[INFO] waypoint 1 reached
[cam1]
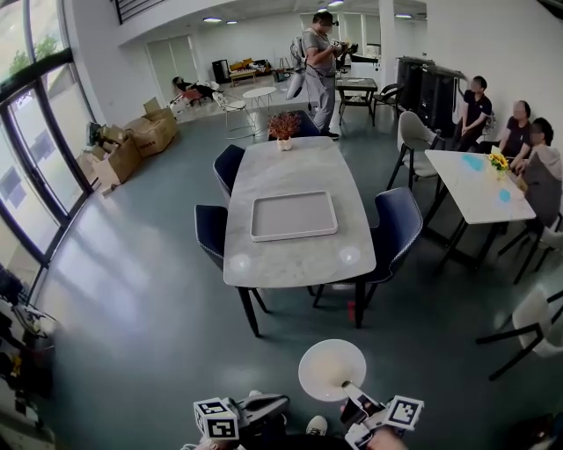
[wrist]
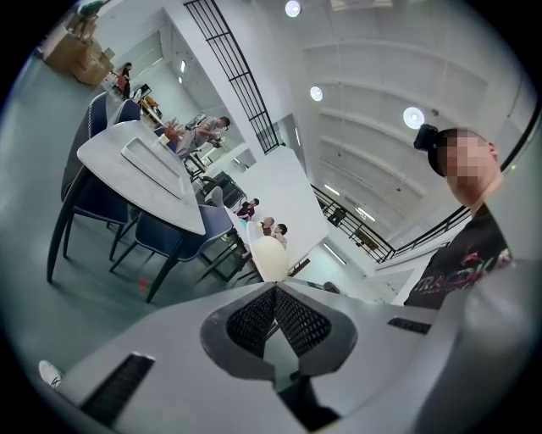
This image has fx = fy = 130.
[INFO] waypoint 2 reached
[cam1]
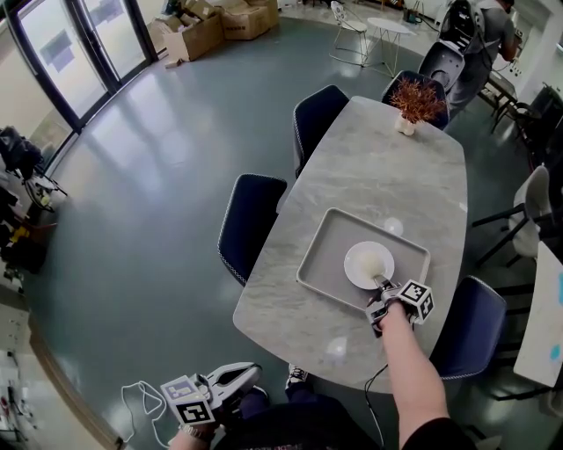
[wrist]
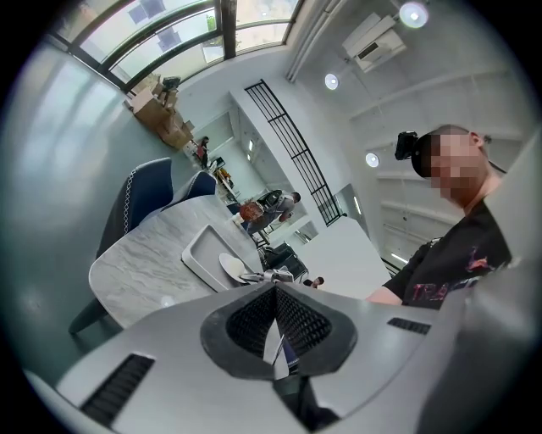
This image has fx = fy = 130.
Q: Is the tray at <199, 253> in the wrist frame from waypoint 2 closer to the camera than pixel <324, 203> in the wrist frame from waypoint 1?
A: Yep.
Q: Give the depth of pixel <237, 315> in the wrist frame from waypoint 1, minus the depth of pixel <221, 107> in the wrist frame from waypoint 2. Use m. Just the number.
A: -3.61
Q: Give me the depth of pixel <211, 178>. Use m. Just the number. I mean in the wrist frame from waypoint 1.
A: 3.31
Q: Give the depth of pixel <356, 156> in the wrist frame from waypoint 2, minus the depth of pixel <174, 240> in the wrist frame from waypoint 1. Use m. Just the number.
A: 3.67
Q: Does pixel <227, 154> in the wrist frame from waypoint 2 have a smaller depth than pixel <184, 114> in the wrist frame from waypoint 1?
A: Nope.
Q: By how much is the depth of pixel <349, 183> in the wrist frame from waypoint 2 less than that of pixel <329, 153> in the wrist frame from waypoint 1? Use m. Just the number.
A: 0.87
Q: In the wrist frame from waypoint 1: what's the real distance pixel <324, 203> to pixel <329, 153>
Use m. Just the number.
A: 2.67
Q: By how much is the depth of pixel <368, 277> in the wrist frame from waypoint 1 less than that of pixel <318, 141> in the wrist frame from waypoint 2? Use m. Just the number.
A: 0.84
